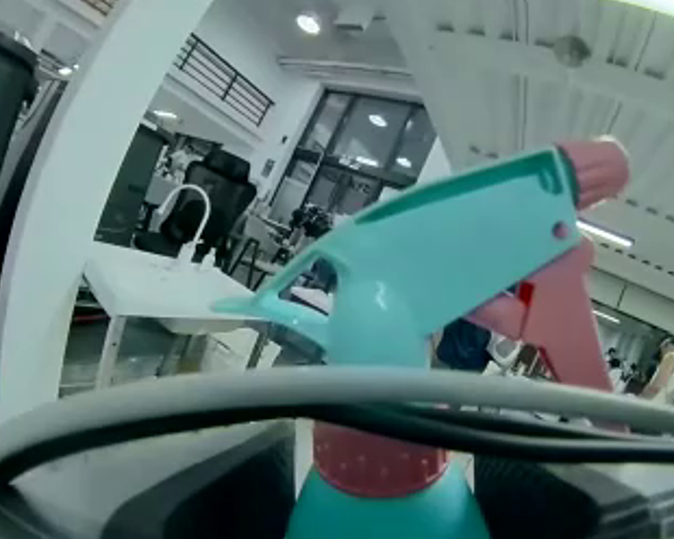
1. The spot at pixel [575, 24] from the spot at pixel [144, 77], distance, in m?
2.11 meters
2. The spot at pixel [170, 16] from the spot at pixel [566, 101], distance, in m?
2.53 meters
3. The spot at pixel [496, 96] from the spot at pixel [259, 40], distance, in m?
6.66 meters
